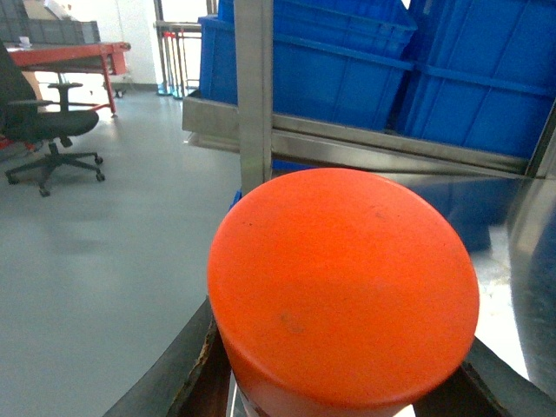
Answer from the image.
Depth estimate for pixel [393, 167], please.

From the lens, pixel [393, 167] is about 75.3 cm away.

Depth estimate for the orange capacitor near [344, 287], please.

From the lens, the orange capacitor near [344, 287] is about 6.0 cm away.

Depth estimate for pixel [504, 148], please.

From the lens, pixel [504, 148] is about 79.2 cm away.

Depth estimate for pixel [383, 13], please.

From the lens, pixel [383, 13] is about 86.0 cm away.

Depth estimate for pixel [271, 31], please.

From the lens, pixel [271, 31] is about 62.1 cm away.

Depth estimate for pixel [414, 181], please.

From the lens, pixel [414, 181] is about 70.9 cm away.

